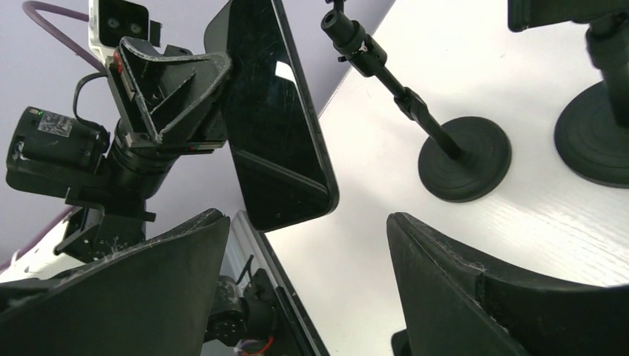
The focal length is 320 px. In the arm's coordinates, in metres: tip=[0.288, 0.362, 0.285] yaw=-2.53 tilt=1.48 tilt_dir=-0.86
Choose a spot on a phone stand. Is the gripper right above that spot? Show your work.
Phone stand: at (463, 163)
Spot straight below the gripper: (509, 300)
Error right in the picture ~ 0.002 m
Error up in the picture ~ 0.153 m
Picture right, in the arm's axes = (cos(yaw), sin(yaw)) = (cos(-2.53), sin(-2.53)) = (-0.819, -0.574)
Picture up, in the arm's axes = (-sin(yaw), cos(yaw)) = (0.574, -0.819)
Move = error right * picture right + error up * picture up = 0.002 * (-0.819, -0.574) + 0.153 * (0.574, -0.819) = (0.086, -0.126) m
Goal = tip + move = (0.288, 0.362) + (0.086, -0.126) = (0.374, 0.236) m
Length of the move = sqrt(0.086**2 + (-0.126)**2) = 0.153 m
Lined up (within 0.02 m)? 0.153 >= 0.02, so no
